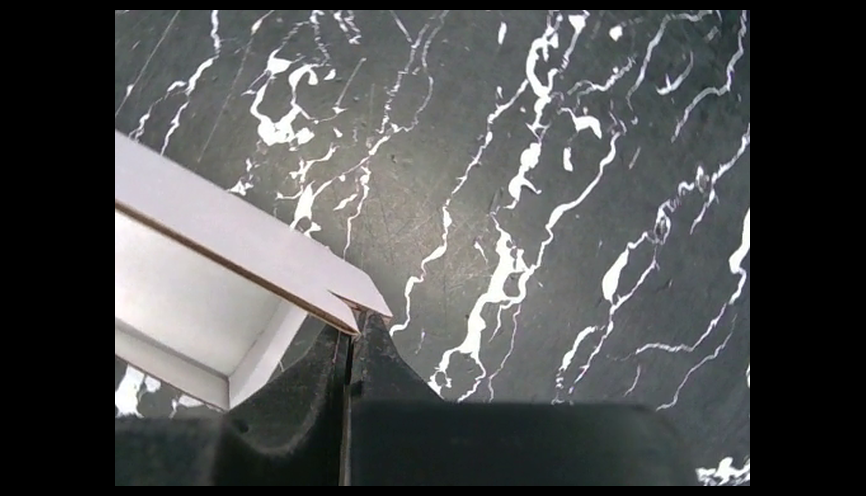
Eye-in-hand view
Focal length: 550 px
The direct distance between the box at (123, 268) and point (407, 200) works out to 13.2 centimetres.
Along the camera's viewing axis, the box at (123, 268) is 23.1 centimetres out.
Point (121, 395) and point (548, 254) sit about 21.3 centimetres from each other.
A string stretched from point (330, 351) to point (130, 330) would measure 17.1 centimetres.
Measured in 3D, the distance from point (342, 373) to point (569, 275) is 20.4 centimetres.
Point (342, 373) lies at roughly 9.8 centimetres from the camera.
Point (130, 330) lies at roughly 23.6 centimetres from the camera.
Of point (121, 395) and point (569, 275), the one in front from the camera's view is point (121, 395).
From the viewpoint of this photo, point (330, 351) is 11.0 centimetres away.
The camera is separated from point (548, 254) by 28.1 centimetres.
